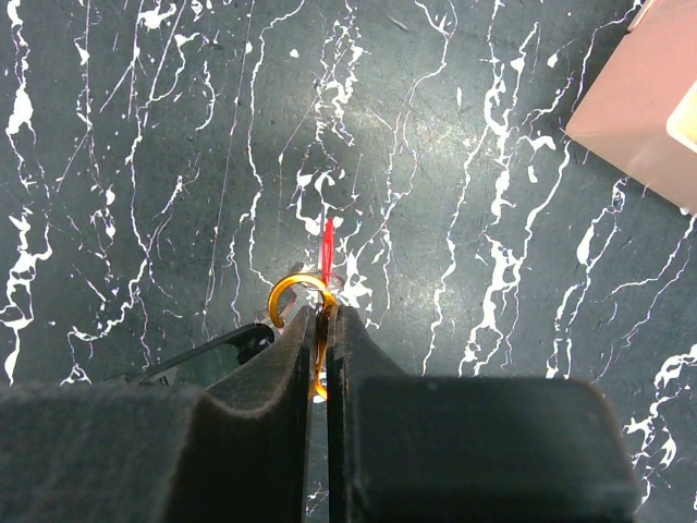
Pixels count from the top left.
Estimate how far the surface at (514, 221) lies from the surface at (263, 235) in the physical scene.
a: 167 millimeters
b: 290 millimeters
a: 167 millimeters
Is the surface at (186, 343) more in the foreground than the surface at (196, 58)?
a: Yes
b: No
b: No
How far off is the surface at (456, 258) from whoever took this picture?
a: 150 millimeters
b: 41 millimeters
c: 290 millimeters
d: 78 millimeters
c: 290 millimeters
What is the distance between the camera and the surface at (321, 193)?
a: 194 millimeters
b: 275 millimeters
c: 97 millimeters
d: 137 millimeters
b: 275 millimeters
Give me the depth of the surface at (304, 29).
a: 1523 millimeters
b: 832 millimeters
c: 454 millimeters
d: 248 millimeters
d: 248 millimeters
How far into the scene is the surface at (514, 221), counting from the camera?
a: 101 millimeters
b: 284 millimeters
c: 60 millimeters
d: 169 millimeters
b: 284 millimeters
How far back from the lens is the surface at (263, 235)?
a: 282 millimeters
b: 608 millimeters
a: 282 millimeters
